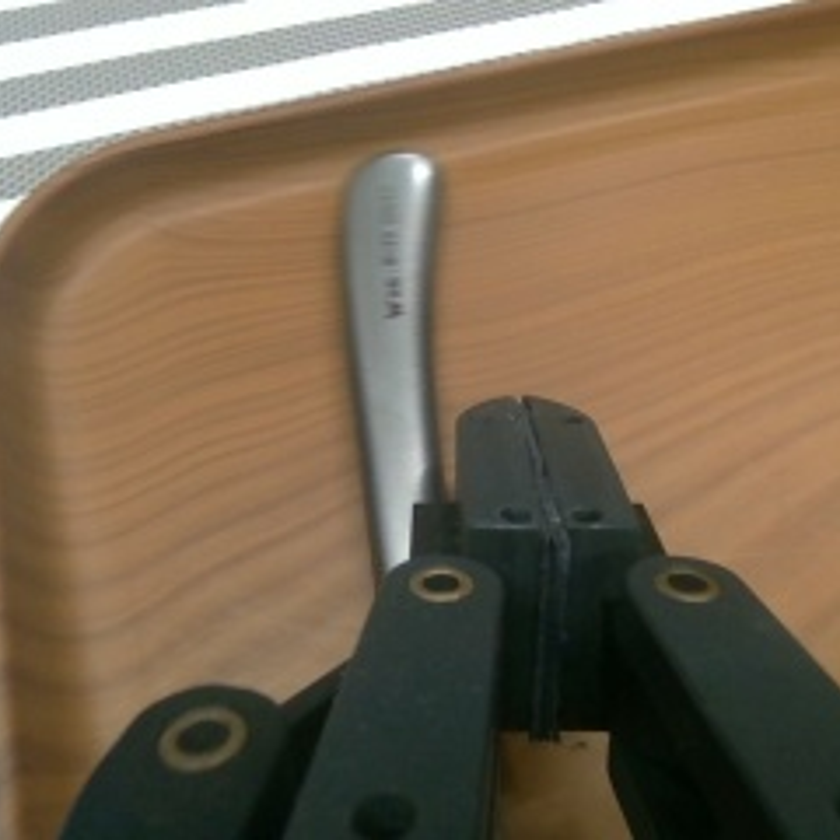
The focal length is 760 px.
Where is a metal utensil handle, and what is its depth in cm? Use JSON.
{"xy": [393, 299], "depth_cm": 12.5}
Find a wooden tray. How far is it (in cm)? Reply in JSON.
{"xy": [834, 351], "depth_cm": 12.9}
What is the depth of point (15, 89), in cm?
15.5
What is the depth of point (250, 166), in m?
0.139
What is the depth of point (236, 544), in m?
0.110
